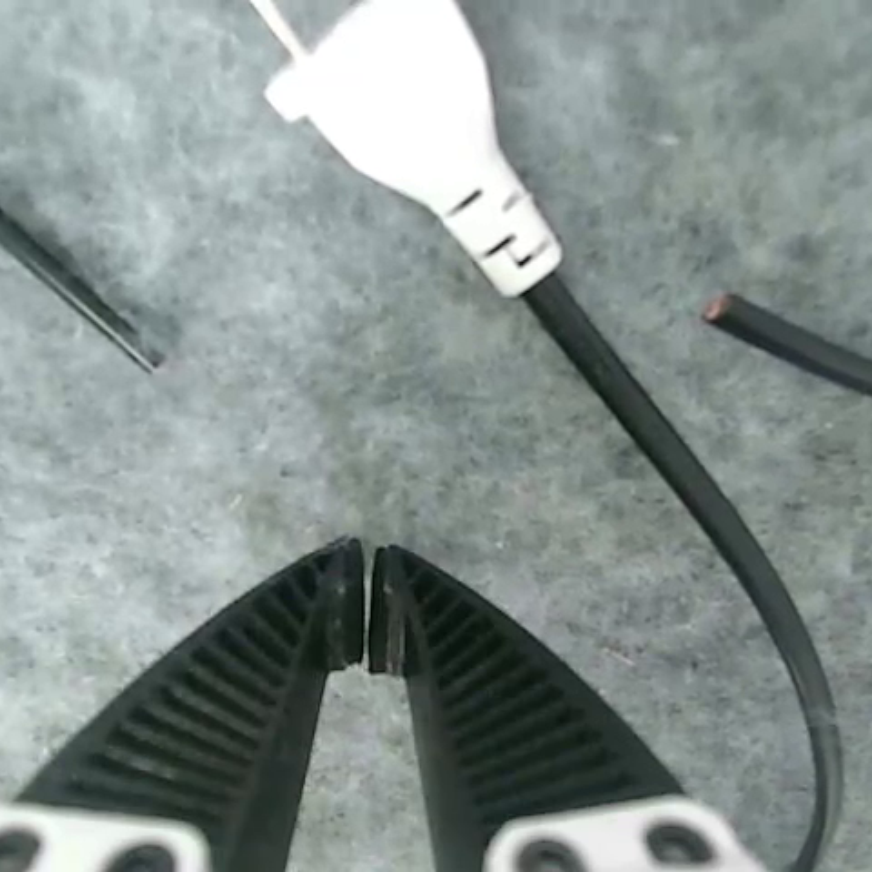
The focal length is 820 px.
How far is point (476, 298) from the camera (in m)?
0.11
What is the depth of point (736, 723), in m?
0.14
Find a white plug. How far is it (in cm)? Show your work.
Position in the image: (396, 86)
Edge pixels: (370, 177), (477, 44)
Span in pixels = √((477 - 370)² + (177 - 44)²) = 171 px
Physical span ≈ 1.9 cm
Distance from the camera = focal length · physical span / span in pixels = 820 · 1.9 / 171 = 9.1 cm
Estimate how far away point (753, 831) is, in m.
0.14
